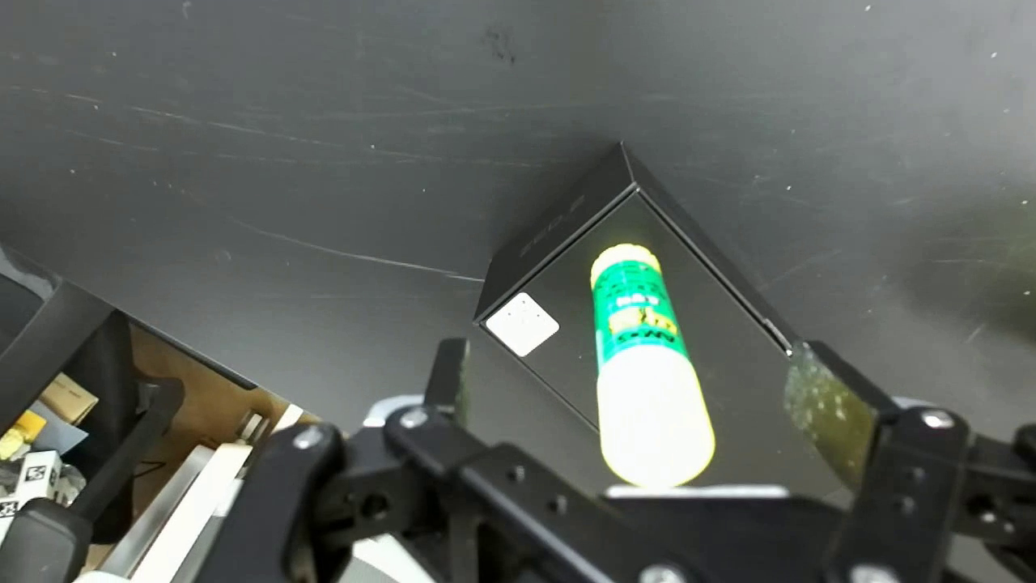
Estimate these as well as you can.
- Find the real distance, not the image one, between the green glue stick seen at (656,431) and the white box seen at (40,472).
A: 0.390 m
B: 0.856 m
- B
